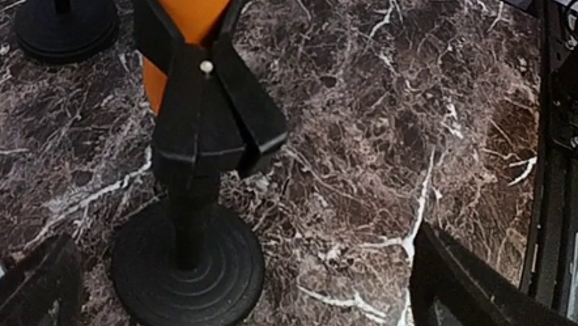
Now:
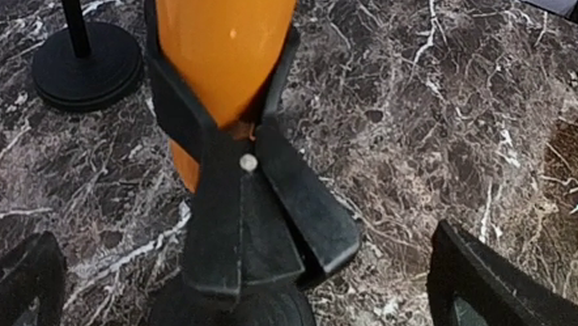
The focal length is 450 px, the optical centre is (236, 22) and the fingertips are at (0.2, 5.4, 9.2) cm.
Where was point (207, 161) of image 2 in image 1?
[175, 63]
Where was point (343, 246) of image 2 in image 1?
[275, 133]
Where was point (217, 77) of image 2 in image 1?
[187, 5]
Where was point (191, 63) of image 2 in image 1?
out of view
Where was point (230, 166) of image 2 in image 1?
[192, 68]
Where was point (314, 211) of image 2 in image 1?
[254, 104]
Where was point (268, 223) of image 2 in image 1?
[219, 111]
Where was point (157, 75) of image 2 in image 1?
out of view
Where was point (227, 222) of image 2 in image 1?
[188, 107]
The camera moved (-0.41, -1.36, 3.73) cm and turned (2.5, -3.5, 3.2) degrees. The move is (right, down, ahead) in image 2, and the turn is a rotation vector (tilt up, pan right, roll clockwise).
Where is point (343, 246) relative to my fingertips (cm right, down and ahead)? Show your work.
Match in image 1: (275, 133)
Lens distortion: too large to triangulate
Estimated depth ≈ 8.7 cm
Right of the camera ≈ 2.3 cm
Down from the camera ≈ 4.8 cm
Offset = (right, down, depth) - fingertips = (2.3, 4.8, 8.7) - (0.2, 5.4, 9.2) = (2.1, -0.6, -0.5) cm
Between the fingers? maybe
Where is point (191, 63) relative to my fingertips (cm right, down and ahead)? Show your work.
Match in image 1: out of view, so can't triangulate
Estimated depth ≈ 10.3 cm
Right of the camera = (x - centre x) · depth / focal length = (191 - 236) · 10.3 / 450 = -1.0 cm
Down from the camera = (y - centre y) · depth / focal length = (63 - 22) · 10.3 / 450 = 0.9 cm
Offset = (right, down, depth) - fingertips = (-1.0, 0.9, 10.3) - (0.2, 5.4, 9.2) = (-1.2, -4.5, 1.1) cm
Between the fingers? no
